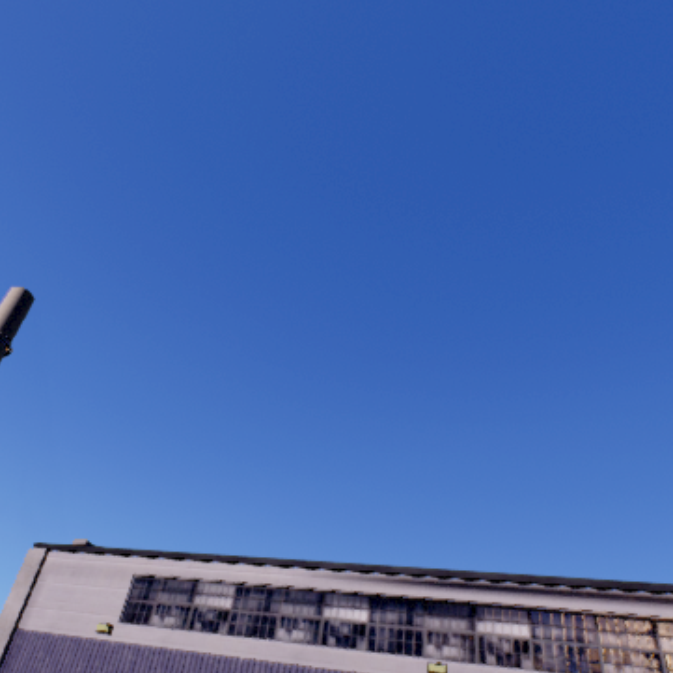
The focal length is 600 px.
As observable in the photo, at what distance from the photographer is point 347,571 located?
16.1 meters

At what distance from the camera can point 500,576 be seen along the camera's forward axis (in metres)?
15.3

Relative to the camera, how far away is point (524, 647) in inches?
563

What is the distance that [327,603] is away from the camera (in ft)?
51.8

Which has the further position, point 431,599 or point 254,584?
point 254,584

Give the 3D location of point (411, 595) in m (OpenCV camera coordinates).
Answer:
(1.83, 6.99, 15.44)

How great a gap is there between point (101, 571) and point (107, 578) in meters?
0.37

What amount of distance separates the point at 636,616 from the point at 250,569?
9685 millimetres

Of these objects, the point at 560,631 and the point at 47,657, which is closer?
the point at 560,631

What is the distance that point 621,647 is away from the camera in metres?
14.0

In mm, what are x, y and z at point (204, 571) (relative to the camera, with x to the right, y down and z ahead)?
(-4034, 7241, 16891)

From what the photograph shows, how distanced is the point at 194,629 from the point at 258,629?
74.9 inches

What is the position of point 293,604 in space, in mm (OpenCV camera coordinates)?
(-1279, 7646, 15902)

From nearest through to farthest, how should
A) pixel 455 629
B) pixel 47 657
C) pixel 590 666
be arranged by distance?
1. pixel 590 666
2. pixel 455 629
3. pixel 47 657

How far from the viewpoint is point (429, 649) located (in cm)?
1459

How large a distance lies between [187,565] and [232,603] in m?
1.90

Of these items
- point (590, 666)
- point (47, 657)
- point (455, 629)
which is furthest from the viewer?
point (47, 657)

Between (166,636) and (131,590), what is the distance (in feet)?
6.75

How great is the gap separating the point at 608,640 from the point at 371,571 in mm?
5619

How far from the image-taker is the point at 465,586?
50.5ft

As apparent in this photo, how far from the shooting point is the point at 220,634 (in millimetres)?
15566

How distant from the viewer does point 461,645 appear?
14.5 m

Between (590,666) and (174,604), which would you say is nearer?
(590,666)
